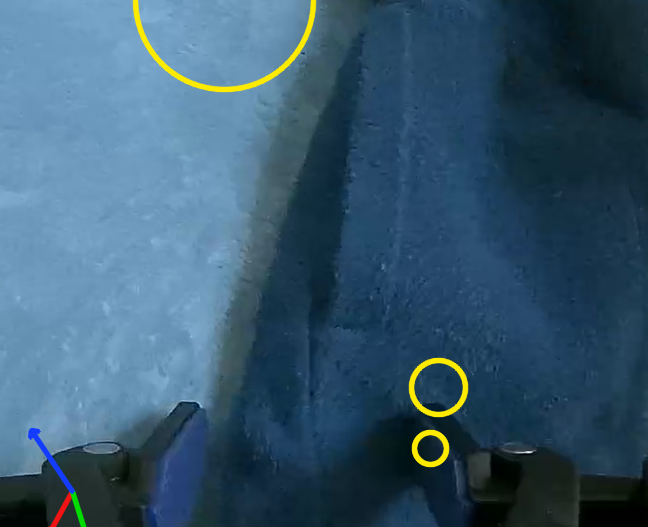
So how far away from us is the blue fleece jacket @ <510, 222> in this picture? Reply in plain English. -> It's roughly 177 millimetres from the lens.
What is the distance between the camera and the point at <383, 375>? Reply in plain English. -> Roughly 161 millimetres.
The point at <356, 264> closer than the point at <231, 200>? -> yes
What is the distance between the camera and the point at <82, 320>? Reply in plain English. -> I'd say 161 millimetres.
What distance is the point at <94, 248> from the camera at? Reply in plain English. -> Estimated at 168 millimetres.
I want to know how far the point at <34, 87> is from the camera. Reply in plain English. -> It's about 173 millimetres away.
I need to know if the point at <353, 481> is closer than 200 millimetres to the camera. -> yes
